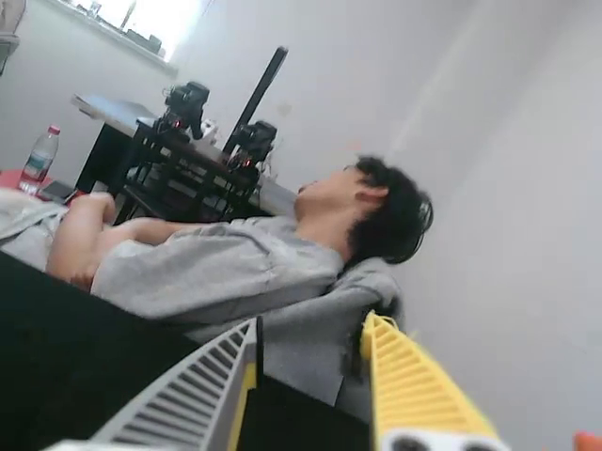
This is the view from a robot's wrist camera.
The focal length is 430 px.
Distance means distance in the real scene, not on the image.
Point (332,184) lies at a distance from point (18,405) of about 55 centimeters.
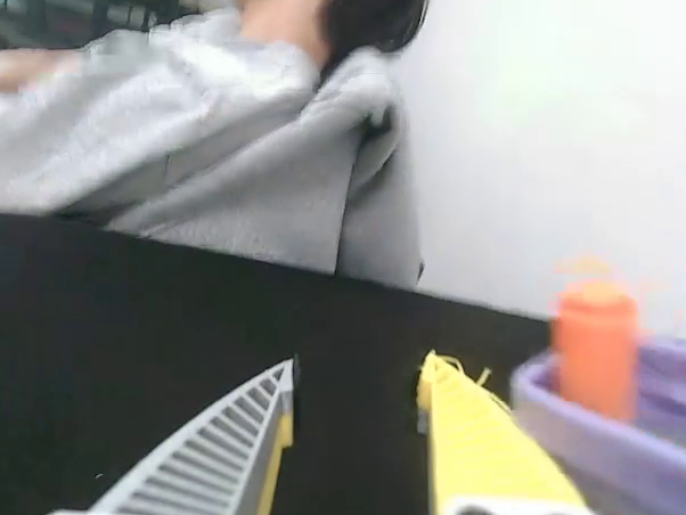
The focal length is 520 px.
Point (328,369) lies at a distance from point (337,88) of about 25 centimeters.
